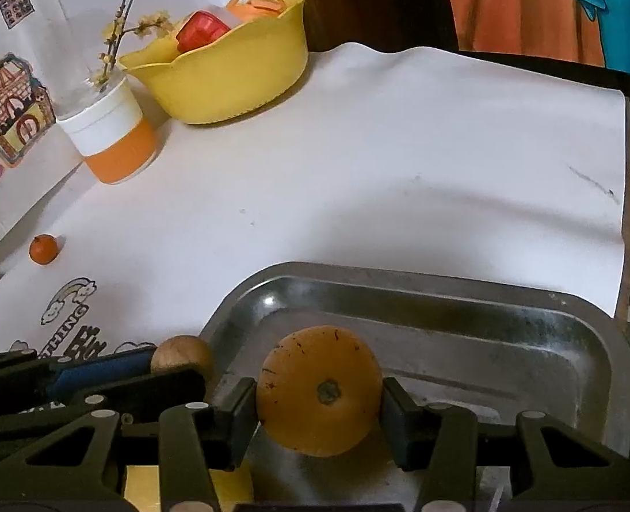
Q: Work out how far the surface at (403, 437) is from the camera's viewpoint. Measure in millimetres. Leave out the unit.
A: 98
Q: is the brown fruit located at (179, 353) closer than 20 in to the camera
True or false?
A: true
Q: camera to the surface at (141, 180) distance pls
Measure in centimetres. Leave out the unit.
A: 39.8
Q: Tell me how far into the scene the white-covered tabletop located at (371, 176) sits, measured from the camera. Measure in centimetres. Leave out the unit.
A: 29.5
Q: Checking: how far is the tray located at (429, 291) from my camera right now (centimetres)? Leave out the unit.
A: 18.9
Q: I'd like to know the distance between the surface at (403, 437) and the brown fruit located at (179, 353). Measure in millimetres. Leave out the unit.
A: 108
